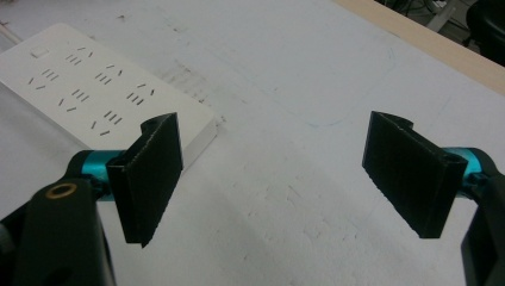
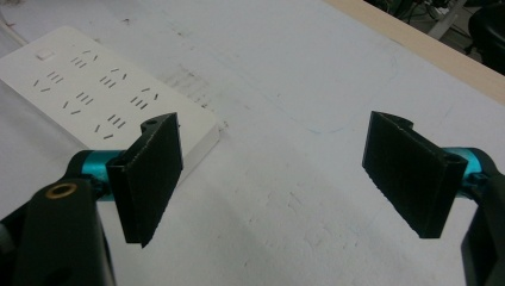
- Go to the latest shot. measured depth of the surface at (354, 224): 213 mm
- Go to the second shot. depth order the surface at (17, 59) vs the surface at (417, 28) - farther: the surface at (417, 28)
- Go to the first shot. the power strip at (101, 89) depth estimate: 232 mm
